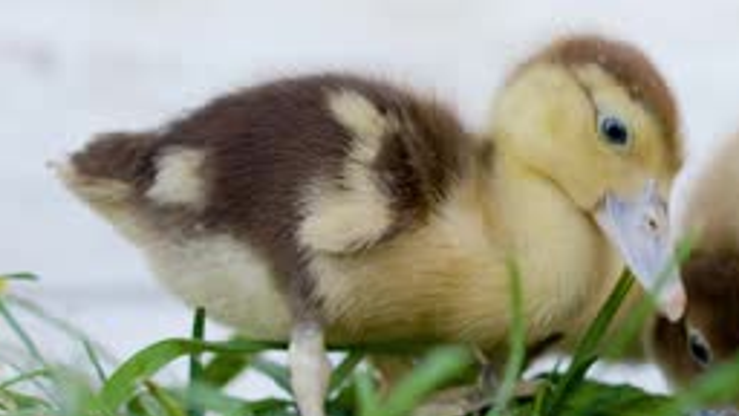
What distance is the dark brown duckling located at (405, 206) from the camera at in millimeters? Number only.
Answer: 669
